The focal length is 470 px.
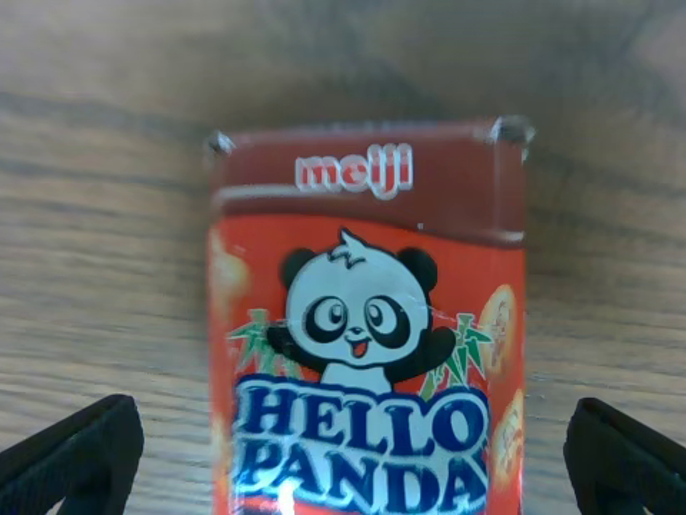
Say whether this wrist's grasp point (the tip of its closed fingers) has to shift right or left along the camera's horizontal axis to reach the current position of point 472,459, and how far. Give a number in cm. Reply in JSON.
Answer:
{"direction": "right", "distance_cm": 2.5}

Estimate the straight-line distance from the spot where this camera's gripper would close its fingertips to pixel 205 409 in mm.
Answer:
69

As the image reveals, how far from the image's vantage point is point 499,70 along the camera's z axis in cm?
13.8

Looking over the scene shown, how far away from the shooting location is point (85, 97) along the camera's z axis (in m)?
0.149

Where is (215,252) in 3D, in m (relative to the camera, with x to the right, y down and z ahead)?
(-0.027, -0.001, 0.099)

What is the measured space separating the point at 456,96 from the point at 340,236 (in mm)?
73

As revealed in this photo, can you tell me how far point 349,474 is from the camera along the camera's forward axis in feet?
0.298

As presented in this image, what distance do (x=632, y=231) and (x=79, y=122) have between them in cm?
17.5

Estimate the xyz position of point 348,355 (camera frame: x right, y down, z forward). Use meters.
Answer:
(0.001, 0.019, 0.091)

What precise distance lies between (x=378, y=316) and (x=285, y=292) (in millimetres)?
19

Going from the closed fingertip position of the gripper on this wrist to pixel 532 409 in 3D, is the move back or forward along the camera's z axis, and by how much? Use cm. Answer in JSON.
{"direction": "forward", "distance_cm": 4.2}

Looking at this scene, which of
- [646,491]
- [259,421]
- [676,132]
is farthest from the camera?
[676,132]

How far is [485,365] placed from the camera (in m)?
0.090

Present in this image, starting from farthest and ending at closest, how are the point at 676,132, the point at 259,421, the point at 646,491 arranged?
the point at 676,132 > the point at 259,421 > the point at 646,491

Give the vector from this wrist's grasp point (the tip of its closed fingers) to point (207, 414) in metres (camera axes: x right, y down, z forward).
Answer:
(-0.043, 0.015, 0.051)

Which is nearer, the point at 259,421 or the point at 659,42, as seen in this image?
the point at 259,421

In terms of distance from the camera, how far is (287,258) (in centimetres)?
9.3

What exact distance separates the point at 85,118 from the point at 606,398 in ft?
0.602

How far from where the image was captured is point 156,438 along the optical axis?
0.147m

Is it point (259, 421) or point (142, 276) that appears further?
point (142, 276)

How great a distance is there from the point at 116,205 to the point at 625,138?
6.19 inches

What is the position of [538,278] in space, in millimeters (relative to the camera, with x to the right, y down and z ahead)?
(58, 6, 137)

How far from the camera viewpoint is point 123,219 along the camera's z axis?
148 mm

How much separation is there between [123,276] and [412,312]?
102 millimetres

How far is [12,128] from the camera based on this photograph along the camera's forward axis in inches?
5.97

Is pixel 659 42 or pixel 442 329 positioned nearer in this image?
pixel 442 329

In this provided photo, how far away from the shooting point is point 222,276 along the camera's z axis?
0.098 meters
